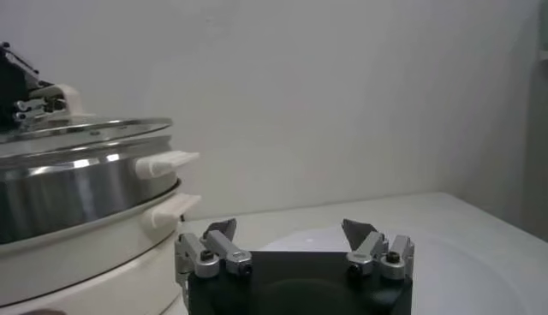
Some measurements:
Q1. How long would a straight line from the steamer at <78, 197> to the plate at <479, 256> be? Use a full sentence.
A1. The real-world distance between the steamer at <78, 197> and the plate at <479, 256> is approximately 502mm.

Q2. Which object lies further away from the lens, the steamer at <78, 197> or the plate at <479, 256>? Use a full sentence.
A2. Seen from the camera, of the steamer at <78, 197> and the plate at <479, 256> the further one is the plate.

Q3. From this vantage point, how far off is the surface at <314, 102>? Use a full sentence.
A3. As far as I can tell, the surface at <314, 102> is 634mm from the camera.

Q4. Which object lies further away from the lens, the surface at <159, 272> or the surface at <195, 169>? Use a full sentence.
A4. Of the pair the surface at <159, 272> and the surface at <195, 169>, the one farther out is the surface at <195, 169>.

Q5. What distance separates the surface at <181, 33> from the camera? Use a full sentence.
A5. The surface at <181, 33> sits 624mm from the camera.

Q6. I want to know how far the surface at <268, 47> is from the camera. Use a full sentence.
A6. In camera coordinates, the surface at <268, 47> has a depth of 618mm.

Q7. Depth of the surface at <521, 42> from the viewer? Use a full sentence.
A7. The range from the camera to the surface at <521, 42> is 621mm.

Q8. What's the as-the-crow-flies distance from the surface at <159, 272> to the surface at <521, 42>? Use a full sentence.
A8. Measured point to point, the surface at <159, 272> and the surface at <521, 42> are 842mm apart.

